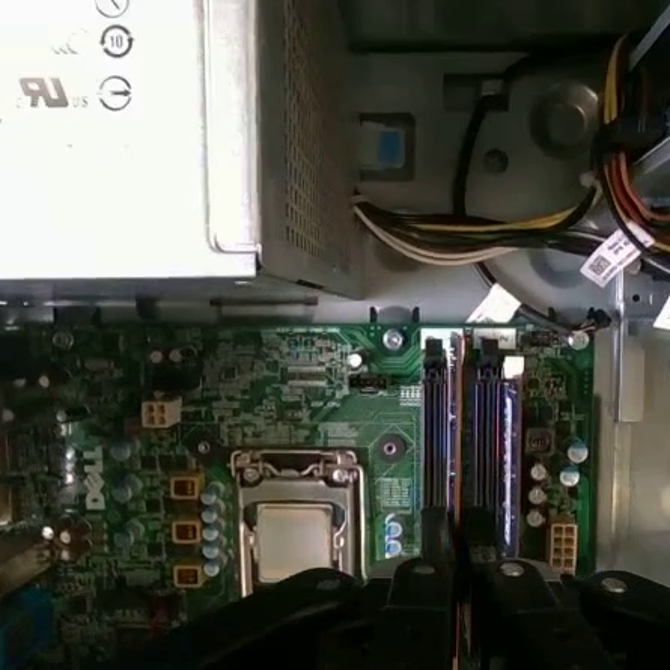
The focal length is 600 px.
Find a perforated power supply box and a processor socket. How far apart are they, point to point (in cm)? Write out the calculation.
Perforated power supply box: at (127, 146), depth ≈ 9.0 cm
Processor socket: at (300, 496), depth ≈ 23.5 cm
Offset across the image ≈ 8.4 cm
Depth offset = 23.5 - 9.0 = 14.5 cm
Distance = √(offset across the image² + depth offset²) = √(8.4² + 14.5²) = 16.8 cm
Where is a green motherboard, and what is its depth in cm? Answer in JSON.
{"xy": [136, 432], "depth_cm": 23.9}
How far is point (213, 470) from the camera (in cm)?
23.9
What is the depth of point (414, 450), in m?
0.237
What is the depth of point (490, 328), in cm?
23.2
